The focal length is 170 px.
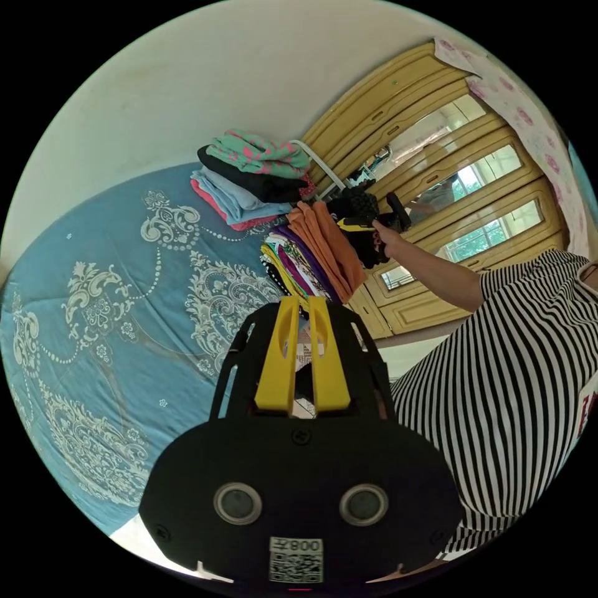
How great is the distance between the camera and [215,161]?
2.100 feet

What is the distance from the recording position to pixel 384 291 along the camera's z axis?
6.365ft

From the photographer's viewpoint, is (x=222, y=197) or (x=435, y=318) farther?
(x=435, y=318)

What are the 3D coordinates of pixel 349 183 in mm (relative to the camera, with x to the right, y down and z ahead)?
(462, -1159, 1410)

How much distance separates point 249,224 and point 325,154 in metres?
1.14

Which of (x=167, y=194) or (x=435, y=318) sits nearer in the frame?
(x=167, y=194)

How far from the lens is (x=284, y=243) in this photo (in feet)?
2.78

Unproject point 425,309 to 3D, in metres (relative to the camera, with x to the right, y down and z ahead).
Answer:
(1.492, 0.068, 1.781)

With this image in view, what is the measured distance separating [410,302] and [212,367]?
6.781ft

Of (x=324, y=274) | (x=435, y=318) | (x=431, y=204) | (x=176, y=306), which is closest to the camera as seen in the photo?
(x=176, y=306)

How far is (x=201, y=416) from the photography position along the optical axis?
537mm

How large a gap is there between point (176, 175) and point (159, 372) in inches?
44.50

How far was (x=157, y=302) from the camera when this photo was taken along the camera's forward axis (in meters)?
0.58

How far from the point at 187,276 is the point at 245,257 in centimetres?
33.1

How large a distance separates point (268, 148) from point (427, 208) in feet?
5.15

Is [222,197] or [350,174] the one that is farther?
[350,174]

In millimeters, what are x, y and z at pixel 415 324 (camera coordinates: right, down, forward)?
(1466, 265, 1960)

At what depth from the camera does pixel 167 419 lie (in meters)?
0.45

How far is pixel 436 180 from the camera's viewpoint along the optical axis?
3.198 feet

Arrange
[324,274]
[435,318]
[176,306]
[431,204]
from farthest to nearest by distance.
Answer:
1. [435,318]
2. [431,204]
3. [324,274]
4. [176,306]

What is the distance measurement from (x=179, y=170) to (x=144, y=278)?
31.33 inches

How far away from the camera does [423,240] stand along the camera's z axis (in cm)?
141.2

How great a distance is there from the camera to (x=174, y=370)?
544 mm
